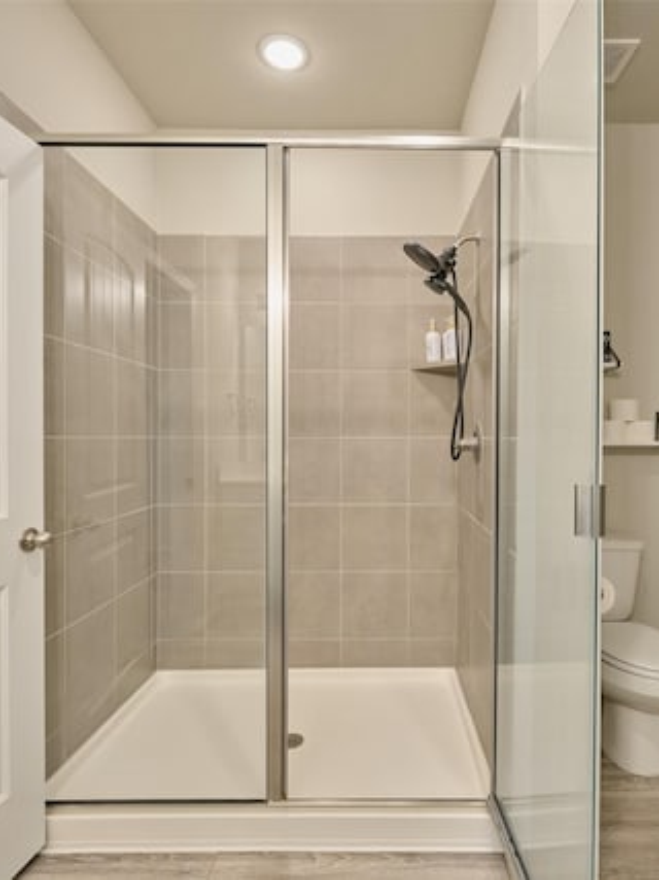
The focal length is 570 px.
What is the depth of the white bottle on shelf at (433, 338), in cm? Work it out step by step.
Endpoints: (432, 318), (433, 364)
Physical span ≈ 20.0 cm
Span in the image = √((433 − 432)² + (364 − 318)²) = 46 px
Distance = focal length × physical span / span in the image = 570 × 20.0 / 46 = 247.8 cm
